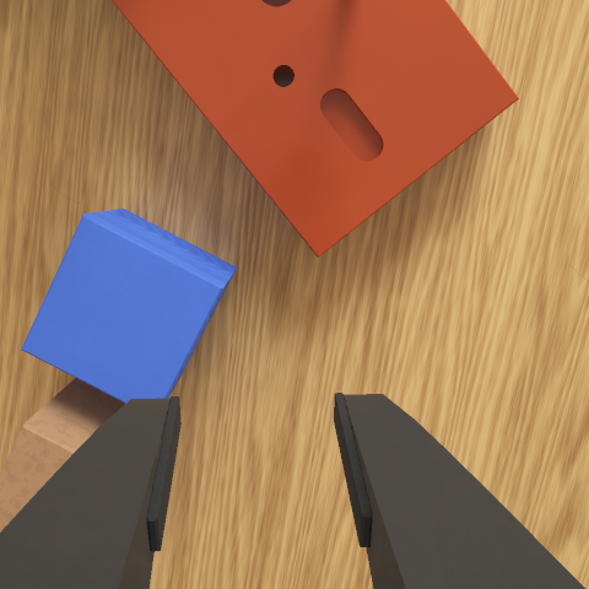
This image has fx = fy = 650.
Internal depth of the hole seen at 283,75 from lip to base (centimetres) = 1.4
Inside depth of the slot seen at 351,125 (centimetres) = 0.4
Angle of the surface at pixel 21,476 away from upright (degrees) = 90
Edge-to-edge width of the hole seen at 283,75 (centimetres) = 0.8
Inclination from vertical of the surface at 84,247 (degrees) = 90
